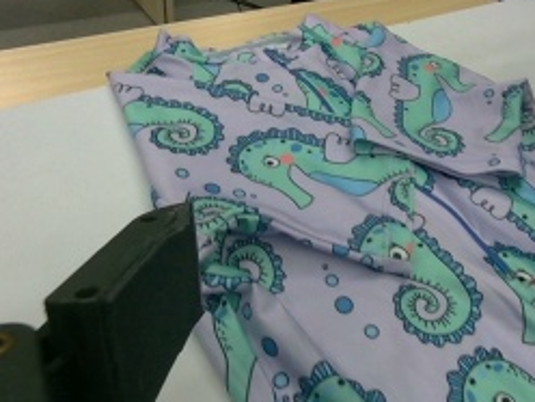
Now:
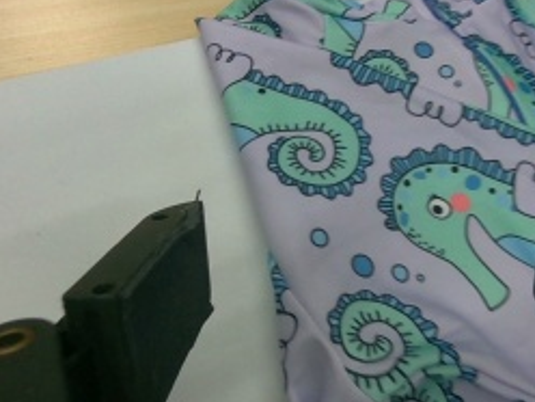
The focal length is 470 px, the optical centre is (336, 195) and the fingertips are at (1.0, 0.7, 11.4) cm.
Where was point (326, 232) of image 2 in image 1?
[187, 170]
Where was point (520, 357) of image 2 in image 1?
[314, 225]
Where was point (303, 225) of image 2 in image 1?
[171, 167]
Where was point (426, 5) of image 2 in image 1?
[266, 54]
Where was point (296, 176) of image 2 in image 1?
[169, 144]
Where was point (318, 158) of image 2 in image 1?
[185, 136]
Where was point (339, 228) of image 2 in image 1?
[197, 169]
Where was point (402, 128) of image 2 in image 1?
[245, 120]
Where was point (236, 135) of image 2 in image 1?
[131, 129]
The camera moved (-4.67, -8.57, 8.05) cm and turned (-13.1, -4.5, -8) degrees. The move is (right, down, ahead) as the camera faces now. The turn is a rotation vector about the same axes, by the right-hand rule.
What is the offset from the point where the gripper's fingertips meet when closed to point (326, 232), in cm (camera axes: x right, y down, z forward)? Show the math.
Match in image 1: (187, 170)
Lens distortion: small
Corrected for the turn = (187, 170) rotated by (13.1, 4.5, 8) degrees = (234, 42)
Disparity in y = 42 - 232 = -190 px
Pixels from centre = 42 - 195 = -153 px
Depth = (focal length × move down - pixels from centre × move ahead) / disparity = (470 × (-8.57) - (-153) × 8.05) / (-190) = (-4027.9 - (-1231.65)) / (-190) = -2796.25 / (-190) = 14.7 cm
Right of the camera = (x - centre x) × depth / focal length = (326 - 336) × 14.7 / 470 = -0.3 cm
Down from the camera = (y - centre y) × depth / focal length = (232 - 195) × 14.7 / 470 = 1.2 cm
From the fingertips = (right, down, depth) - fingertips = (-0.3, 1.2, 14.7) - (1.0, 0.7, 11.4) = (-1.3, 0.5, 3.3) cm
Would the fingertips close on that exact spot? no
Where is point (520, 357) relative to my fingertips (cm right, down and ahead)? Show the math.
Match in image 1: (314, 225)
Lens distortion: small
Corrected for the turn = (314, 225) rotated by (13.1, 4.5, 8) degrees = (355, 116)
Disparity in y = 116 - 357 = -241 px
Pixels from centre = 116 - 195 = -79 px
Depth = (focal length × move down - pixels from centre × move ahead) / disparity = (470 × (-8.57) - (-79) × 8.05) / (-241) = (-4027.9 - (-635.95)) / (-241) = -3391.95 / (-241) = 14.1 cm
Right of the camera = (x - centre x) × depth / focal length = (520 - 336) × 14.1 / 470 = 5.5 cm
Down from the camera = (y - centre y) × depth / focal length = (357 - 195) × 14.1 / 470 = 4.9 cm
From the fingertips = (right, down, depth) - fingertips = (5.5, 4.9, 14.1) - (1.0, 0.7, 11.4) = (4.5, 4.2, 2.7) cm
Would the fingertips close on that exact spot? no
